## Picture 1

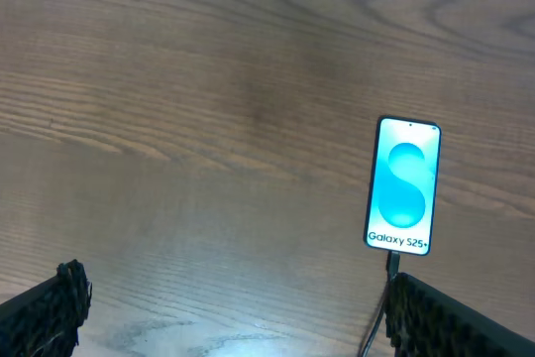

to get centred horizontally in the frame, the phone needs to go left.
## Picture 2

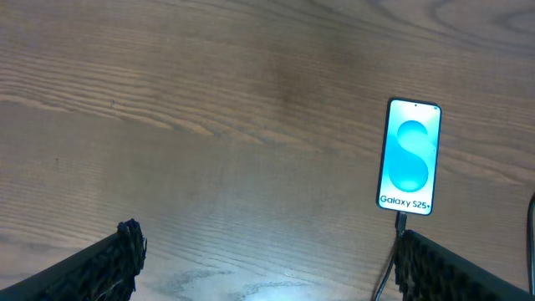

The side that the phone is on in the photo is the right.
